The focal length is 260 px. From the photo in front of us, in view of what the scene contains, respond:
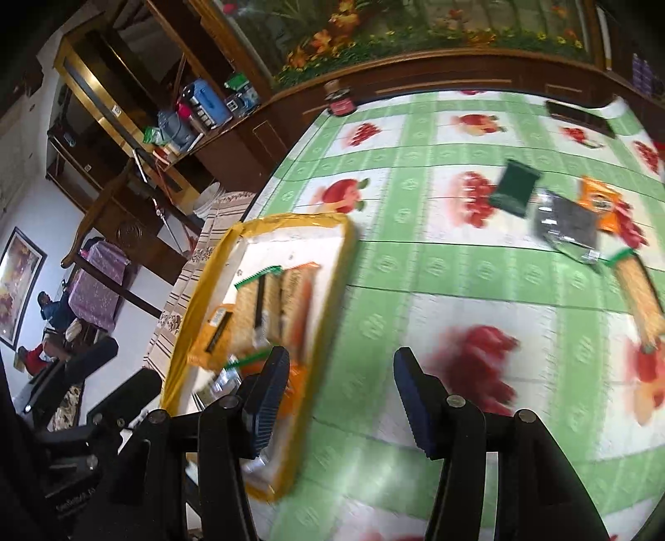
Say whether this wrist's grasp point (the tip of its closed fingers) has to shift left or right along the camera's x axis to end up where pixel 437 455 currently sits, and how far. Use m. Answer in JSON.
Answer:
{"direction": "right", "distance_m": 0.029}

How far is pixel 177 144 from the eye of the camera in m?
1.232

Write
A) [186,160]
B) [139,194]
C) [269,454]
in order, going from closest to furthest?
[269,454]
[186,160]
[139,194]

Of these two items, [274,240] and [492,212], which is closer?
[492,212]

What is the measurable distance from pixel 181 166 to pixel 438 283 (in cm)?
203.9

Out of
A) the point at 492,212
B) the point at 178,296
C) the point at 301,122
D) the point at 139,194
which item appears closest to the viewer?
the point at 492,212

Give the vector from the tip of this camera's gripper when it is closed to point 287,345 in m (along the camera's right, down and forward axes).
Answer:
(-0.046, 0.015, 0.086)

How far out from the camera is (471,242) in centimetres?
22.8

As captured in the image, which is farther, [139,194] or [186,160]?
[139,194]

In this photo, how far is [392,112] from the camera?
16.86 inches

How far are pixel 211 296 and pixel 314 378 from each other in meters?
0.192

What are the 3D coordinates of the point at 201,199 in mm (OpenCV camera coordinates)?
(-1057, -670, 1691)

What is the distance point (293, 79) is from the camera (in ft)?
3.234

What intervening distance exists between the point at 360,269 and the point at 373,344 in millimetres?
82

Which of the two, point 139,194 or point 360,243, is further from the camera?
point 139,194

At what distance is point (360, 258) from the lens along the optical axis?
0.895ft

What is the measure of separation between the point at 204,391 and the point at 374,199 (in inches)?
11.88

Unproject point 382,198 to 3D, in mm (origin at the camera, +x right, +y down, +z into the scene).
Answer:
(55, -110, 306)

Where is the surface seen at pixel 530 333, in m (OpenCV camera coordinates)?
(0.158, 0.039, 0.166)

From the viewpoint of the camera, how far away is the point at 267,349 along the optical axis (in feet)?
0.655

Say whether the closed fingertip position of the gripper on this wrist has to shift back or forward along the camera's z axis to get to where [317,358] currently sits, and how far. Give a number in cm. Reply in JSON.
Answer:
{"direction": "forward", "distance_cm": 8.0}

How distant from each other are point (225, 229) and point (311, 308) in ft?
2.169

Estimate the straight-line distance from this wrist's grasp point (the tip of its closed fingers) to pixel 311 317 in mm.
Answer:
131

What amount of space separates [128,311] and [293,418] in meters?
3.215

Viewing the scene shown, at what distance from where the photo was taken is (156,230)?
264.8 cm

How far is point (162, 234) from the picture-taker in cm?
252.5

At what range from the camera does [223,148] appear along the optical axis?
122.4 cm
